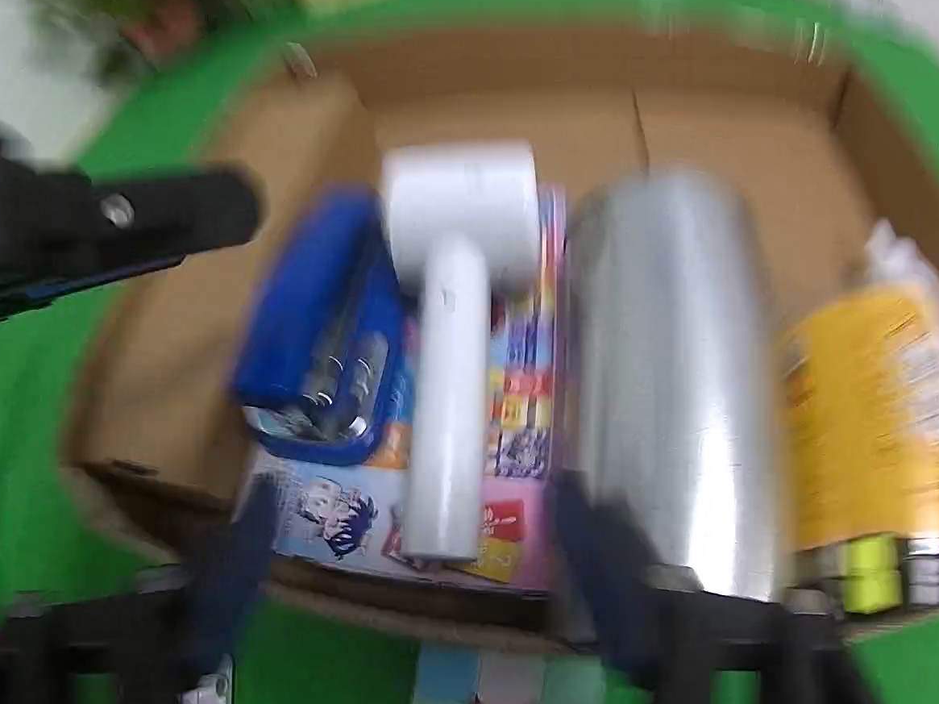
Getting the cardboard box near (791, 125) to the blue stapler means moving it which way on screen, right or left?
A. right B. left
B
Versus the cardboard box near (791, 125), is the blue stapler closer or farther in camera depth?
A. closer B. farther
A
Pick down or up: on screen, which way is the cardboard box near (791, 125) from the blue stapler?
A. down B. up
B
